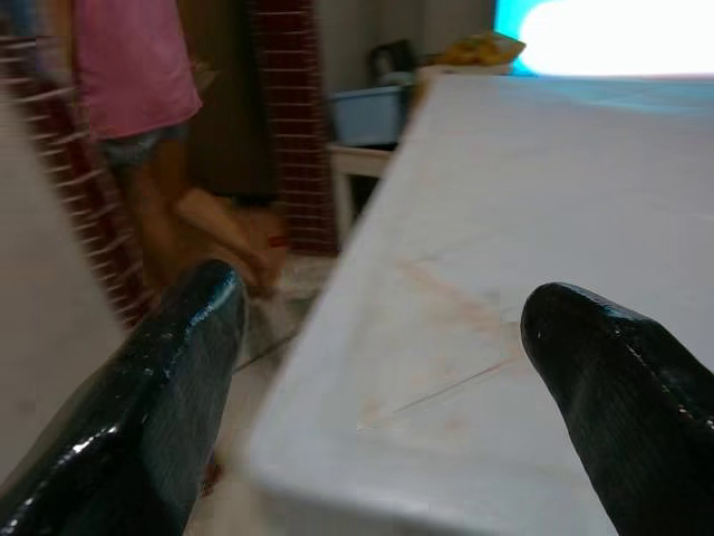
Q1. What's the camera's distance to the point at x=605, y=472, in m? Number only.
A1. 0.076

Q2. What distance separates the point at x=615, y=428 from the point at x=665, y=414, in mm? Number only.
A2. 11

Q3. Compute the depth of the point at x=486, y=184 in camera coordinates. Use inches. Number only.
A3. 16.8

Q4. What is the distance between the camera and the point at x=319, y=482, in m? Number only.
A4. 0.191

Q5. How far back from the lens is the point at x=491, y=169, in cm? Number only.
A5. 45.6

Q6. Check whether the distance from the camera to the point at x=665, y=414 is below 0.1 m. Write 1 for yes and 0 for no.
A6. 1

